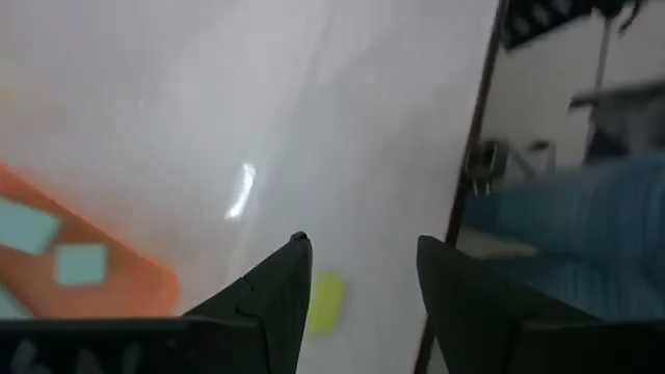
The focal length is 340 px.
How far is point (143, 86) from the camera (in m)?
0.317
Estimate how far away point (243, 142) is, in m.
0.353
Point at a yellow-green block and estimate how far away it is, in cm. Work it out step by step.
Pixel: (328, 285)
Opposite edges: (319, 334), (332, 272)
Size in the image = sqrt((332 - 319)^2 + (334 - 272)^2) = 63 px
True size: about 6.9 cm
Depth = focal length * true size / size in the image = 340 * 6.9 / 63 = 37.2 cm
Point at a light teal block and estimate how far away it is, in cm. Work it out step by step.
Pixel: (28, 226)
Opposite edges: (17, 250), (31, 207)
Size in the image = sqrt((31 - 17)^2 + (250 - 207)^2) = 45 px
True size: about 3.2 cm
Depth = focal length * true size / size in the image = 340 * 3.2 / 45 = 24.2 cm
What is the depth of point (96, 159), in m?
0.297
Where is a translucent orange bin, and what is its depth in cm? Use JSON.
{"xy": [137, 292], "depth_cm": 30.2}
